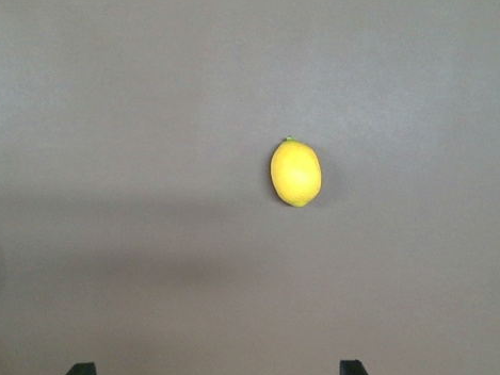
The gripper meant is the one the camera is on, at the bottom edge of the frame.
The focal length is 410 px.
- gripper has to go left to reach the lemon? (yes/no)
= no
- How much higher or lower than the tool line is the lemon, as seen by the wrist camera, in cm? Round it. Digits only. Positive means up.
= +8
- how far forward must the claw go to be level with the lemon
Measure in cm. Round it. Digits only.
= 37
